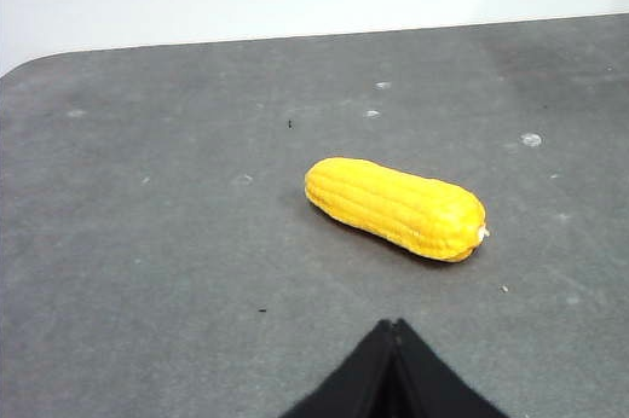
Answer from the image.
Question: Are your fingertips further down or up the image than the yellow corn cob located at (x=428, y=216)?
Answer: down

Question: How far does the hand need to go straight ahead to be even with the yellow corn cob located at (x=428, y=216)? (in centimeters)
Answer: 17.9 cm

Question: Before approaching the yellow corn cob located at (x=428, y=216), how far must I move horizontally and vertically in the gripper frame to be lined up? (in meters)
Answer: 0.020 m to the right, 0.029 m down

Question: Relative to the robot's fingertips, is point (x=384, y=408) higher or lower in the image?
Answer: lower

